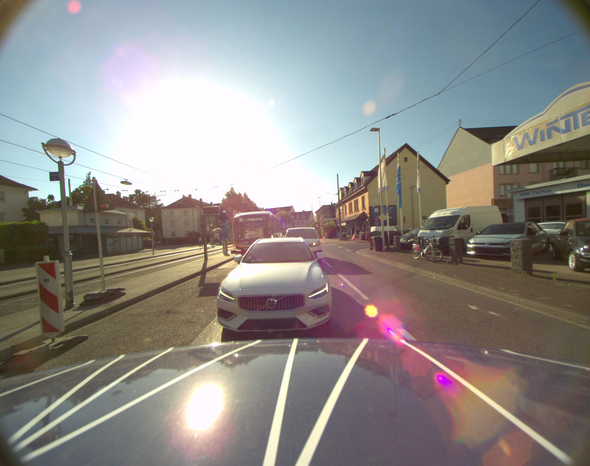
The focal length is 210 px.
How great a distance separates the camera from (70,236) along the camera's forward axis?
22.3 m

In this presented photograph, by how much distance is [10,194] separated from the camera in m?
29.7

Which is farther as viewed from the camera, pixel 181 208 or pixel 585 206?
pixel 181 208

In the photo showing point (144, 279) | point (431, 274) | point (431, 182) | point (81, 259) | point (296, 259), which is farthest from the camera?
point (431, 182)

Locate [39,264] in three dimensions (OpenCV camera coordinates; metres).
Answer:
(-21.70, 2.50, 17.50)

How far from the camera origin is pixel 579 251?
224 inches

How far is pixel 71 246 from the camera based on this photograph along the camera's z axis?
23.1 meters

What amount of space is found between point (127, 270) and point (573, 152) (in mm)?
19629

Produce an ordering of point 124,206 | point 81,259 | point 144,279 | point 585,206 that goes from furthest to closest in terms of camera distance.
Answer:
point 124,206
point 81,259
point 585,206
point 144,279

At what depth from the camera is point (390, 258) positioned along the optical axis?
460 inches

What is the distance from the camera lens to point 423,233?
11.6 meters

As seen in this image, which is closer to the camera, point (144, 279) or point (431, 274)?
point (431, 274)

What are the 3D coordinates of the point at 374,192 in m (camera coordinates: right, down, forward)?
(10.80, -5.99, 28.72)

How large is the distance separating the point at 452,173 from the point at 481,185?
20.8 ft

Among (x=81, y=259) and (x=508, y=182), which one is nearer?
(x=81, y=259)

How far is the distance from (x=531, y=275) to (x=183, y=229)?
6575 centimetres

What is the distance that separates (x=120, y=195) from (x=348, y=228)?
2607 inches

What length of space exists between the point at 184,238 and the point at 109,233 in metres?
23.7

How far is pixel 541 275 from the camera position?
6310 mm

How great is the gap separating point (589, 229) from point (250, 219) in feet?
47.0

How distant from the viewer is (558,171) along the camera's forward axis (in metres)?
29.1

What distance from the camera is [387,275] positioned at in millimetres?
7812

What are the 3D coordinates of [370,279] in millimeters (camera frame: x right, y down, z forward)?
(2549, 1522, 7102)
